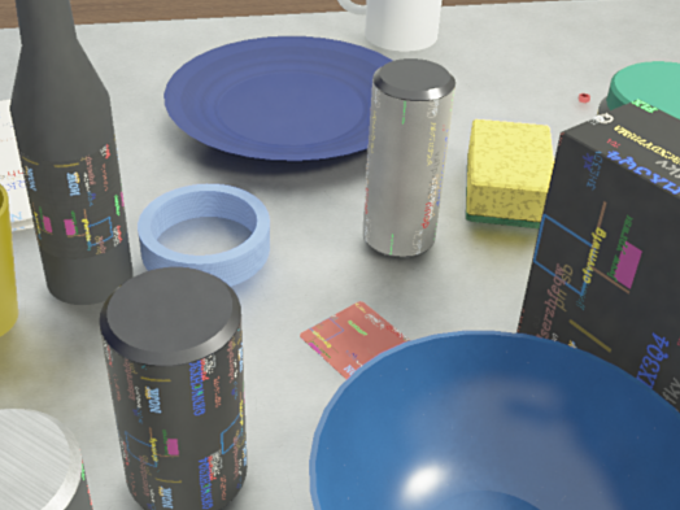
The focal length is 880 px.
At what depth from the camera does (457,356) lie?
482mm

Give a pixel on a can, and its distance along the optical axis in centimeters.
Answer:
(178,389), 39.0 centimeters

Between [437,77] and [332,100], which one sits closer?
[437,77]

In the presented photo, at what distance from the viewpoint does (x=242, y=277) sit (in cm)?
60.0

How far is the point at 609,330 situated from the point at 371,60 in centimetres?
42.8

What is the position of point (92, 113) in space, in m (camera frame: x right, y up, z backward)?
(-0.144, 0.082, -0.499)

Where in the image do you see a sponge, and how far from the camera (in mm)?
[508,173], 654 mm

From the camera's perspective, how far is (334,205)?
2.217 feet

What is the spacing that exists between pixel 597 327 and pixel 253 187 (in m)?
0.303

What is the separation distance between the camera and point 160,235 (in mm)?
638

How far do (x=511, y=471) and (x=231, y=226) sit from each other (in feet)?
0.906

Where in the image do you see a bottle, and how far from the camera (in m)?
(65, 138), 0.496 m

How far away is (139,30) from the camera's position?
0.907 meters

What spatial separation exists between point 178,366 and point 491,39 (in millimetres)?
638

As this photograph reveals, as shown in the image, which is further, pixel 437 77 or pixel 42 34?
pixel 437 77

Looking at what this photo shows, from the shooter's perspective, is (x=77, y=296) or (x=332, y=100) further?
(x=332, y=100)

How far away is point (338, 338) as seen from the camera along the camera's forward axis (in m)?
0.564

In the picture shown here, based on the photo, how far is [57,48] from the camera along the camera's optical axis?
0.476 m

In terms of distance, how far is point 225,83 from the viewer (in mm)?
808

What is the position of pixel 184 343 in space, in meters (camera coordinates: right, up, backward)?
(-0.068, -0.039, -0.385)
